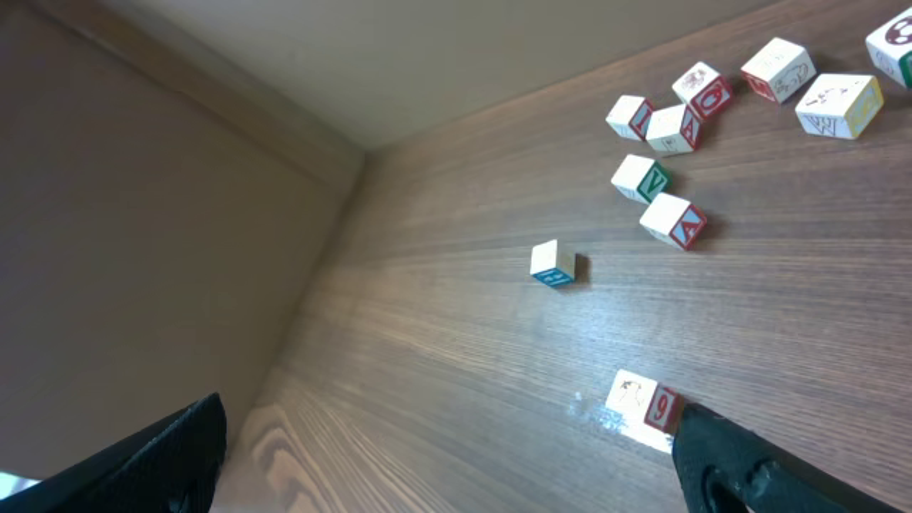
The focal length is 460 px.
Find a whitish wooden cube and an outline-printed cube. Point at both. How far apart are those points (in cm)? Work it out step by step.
Whitish wooden cube: pixel (841, 104), depth ≈ 29.2 cm
Outline-printed cube: pixel (641, 178), depth ≈ 38.7 cm
Offset in the image plane ≈ 9.4 cm
Depth offset = 38.7 - 29.2 = 9.5 cm
Distance = √(offset in the image plane² + depth offset²) = √(9.4² + 9.5²) = 13.4 cm
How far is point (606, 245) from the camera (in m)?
0.423
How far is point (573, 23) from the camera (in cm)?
50.6
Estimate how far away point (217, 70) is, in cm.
89.2
